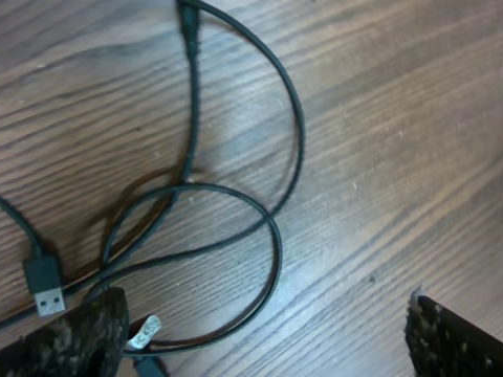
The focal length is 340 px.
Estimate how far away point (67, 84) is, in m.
0.162
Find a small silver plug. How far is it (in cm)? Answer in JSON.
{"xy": [146, 334], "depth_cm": 19.9}
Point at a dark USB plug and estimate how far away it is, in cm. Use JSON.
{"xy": [44, 293], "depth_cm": 17.0}
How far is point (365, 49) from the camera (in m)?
0.192
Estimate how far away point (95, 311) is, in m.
0.079
